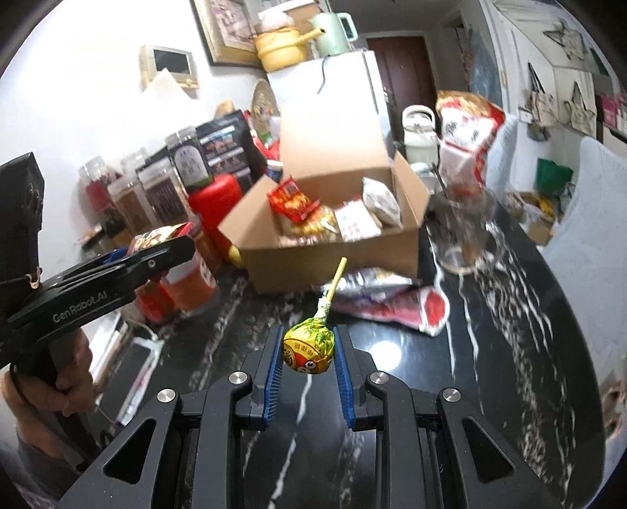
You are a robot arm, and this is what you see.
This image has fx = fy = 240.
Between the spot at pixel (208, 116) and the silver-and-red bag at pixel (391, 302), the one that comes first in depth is the silver-and-red bag at pixel (391, 302).
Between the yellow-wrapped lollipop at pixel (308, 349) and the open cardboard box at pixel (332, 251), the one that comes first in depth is the yellow-wrapped lollipop.
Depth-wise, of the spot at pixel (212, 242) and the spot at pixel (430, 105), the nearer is the spot at pixel (212, 242).
